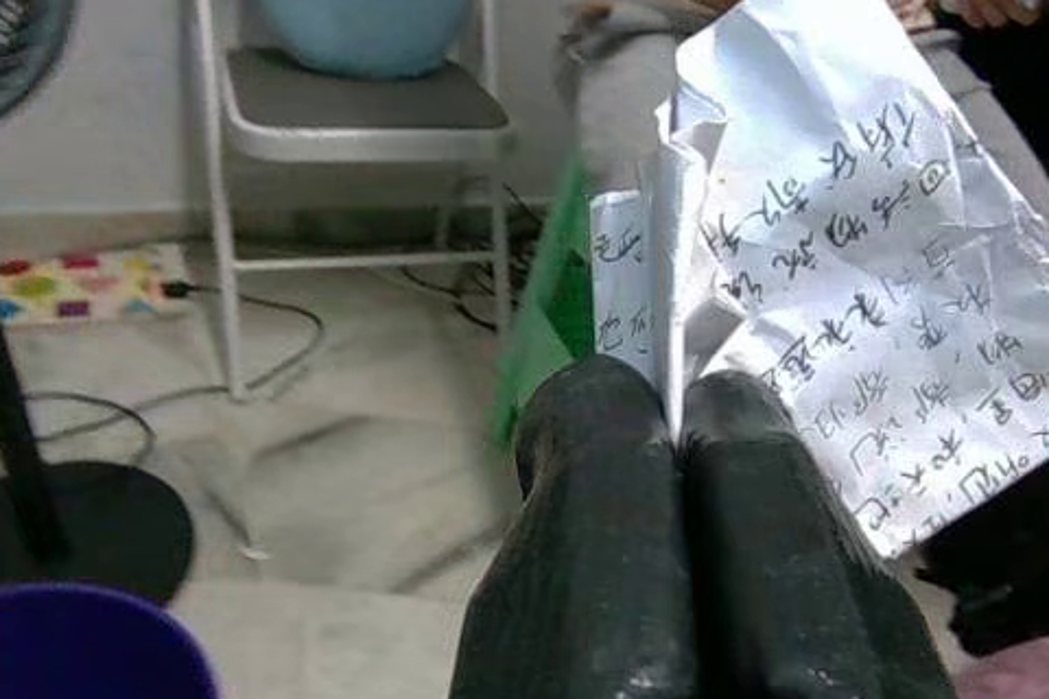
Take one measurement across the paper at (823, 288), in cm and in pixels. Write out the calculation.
Real size: about 7.1 cm
Opposite edges: (680, 86), (976, 503)
Size in the image = sqrt((976 - 680)^2 + (503 - 86)^2) = 511 px
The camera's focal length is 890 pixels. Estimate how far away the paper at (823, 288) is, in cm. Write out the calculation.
Distance from the camera = focal length * real size / size in the image = 890 * 7.1 / 511 = 12.4 cm
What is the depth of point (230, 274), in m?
1.233
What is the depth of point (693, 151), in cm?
9.8
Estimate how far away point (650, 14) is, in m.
0.794
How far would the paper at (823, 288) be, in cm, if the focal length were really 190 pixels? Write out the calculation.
Distance from the camera = focal length * real size / size in the image = 190 * 7.1 / 511 = 2.6 cm
